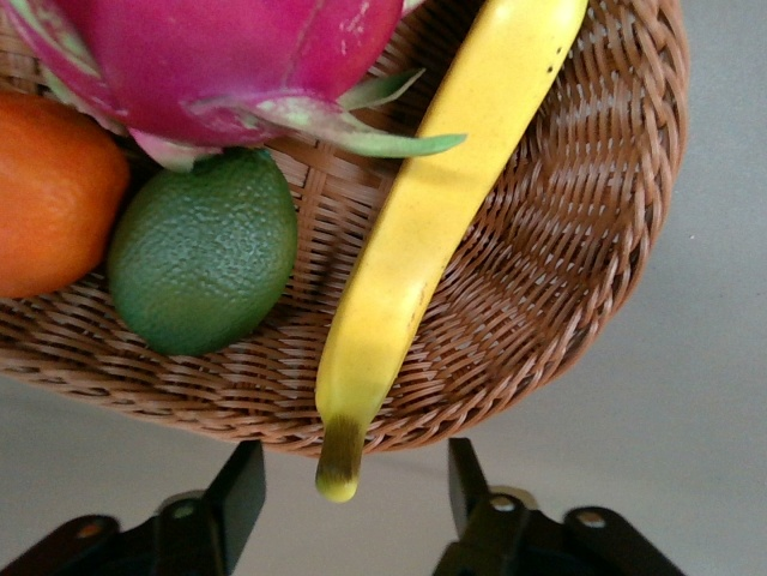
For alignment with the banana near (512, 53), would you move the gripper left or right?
right
